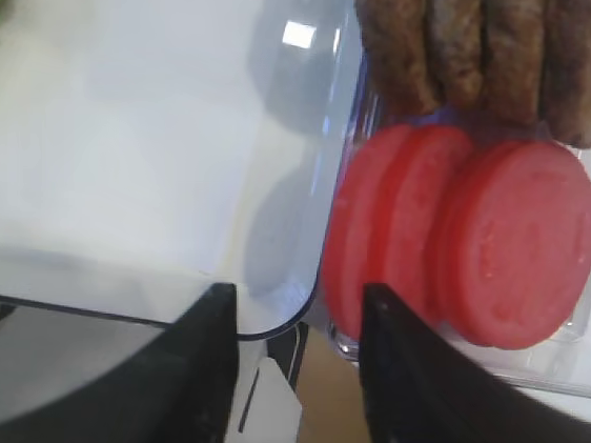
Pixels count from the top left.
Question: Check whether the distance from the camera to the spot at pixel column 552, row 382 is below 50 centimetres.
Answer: Yes

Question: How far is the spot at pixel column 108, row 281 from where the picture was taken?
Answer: 21.9 centimetres

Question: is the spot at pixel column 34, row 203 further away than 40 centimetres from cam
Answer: No

